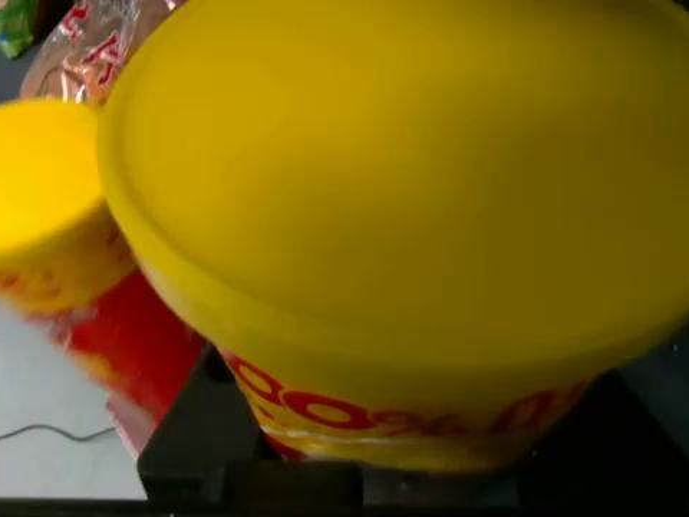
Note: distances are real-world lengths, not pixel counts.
> I'm wondering how far the spot at pixel (55, 362) is from the spot at pixel (66, 157).
It comes to 54.1 in.
> distance from camera to the spot at pixel (49, 78)?
The depth is 16.5 in.
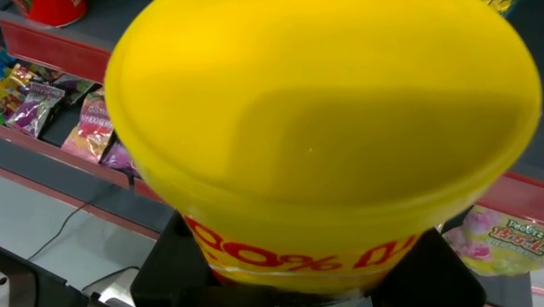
> I'm wondering how far the spot at pixel (11, 190) is from the spot at pixel (42, 164).
It comes to 7.6 in.
> distance from camera to the spot at pixel (83, 34)?
The depth is 12.8 in.
